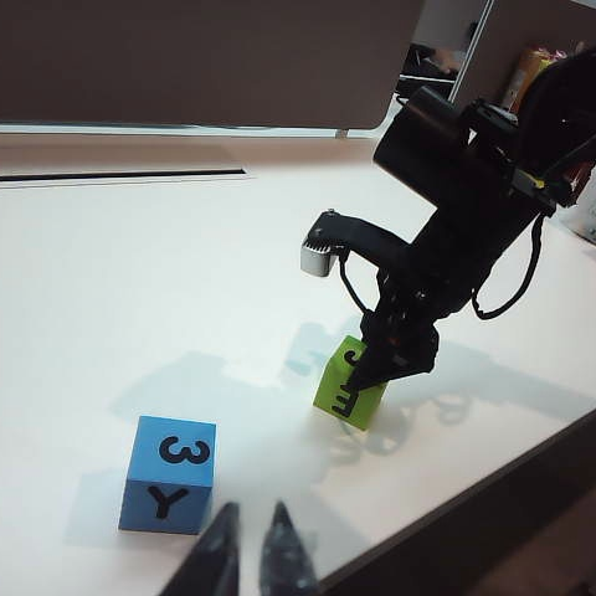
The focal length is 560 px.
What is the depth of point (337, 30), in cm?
97.7
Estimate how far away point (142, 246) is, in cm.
64.0
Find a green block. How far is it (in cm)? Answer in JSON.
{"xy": [356, 406], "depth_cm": 48.6}
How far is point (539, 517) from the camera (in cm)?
135.3
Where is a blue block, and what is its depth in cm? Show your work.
Location: (171, 465)
Endpoints: (161, 530), (179, 420)
Apparent size = √((179 - 161)² + (530 - 420)²) = 111 px
True size ≈ 7.0 cm
Distance from the camera = focal length × true size / apparent size = 560 × 7.0 / 111 = 35.3 cm
